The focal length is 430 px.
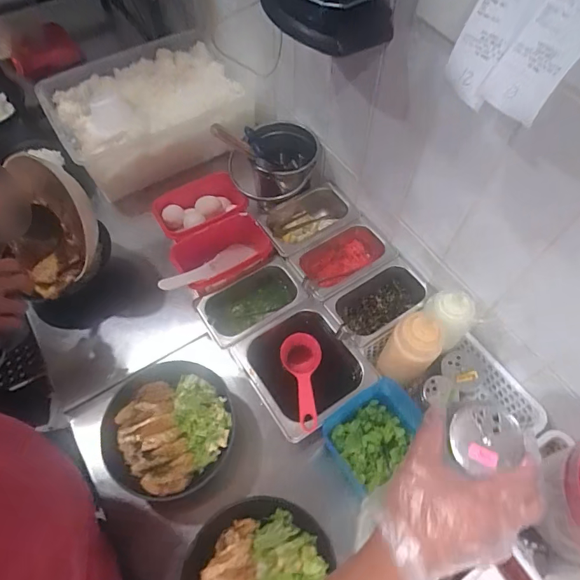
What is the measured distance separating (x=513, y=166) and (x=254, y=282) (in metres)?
0.425

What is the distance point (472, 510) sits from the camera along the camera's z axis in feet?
1.143

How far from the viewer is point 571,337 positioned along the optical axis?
0.522 m

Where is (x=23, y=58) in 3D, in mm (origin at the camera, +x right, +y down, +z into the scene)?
(-703, -611, 1131)

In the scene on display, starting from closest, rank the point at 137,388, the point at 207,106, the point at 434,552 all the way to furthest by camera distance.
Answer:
the point at 434,552
the point at 137,388
the point at 207,106

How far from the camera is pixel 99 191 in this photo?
848 millimetres

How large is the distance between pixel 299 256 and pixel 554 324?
1.348 feet

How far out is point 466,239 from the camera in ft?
1.934

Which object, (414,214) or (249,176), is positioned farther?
(249,176)

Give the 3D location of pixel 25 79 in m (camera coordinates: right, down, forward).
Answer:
(-0.676, -0.538, 1.092)

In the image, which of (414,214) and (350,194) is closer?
(414,214)

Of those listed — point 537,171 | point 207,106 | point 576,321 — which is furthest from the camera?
point 207,106

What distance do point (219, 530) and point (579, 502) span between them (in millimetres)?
422

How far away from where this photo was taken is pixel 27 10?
46.28 inches

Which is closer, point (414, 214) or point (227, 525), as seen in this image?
point (227, 525)

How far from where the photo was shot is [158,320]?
748 millimetres

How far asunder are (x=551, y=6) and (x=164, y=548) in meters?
0.723

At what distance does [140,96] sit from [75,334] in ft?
1.764

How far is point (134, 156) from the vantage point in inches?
32.46

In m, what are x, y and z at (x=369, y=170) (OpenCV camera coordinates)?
(0.135, -0.202, 0.726)

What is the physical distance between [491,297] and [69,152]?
2.481ft

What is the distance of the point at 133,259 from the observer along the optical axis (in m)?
0.808

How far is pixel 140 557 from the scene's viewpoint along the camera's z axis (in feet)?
1.861
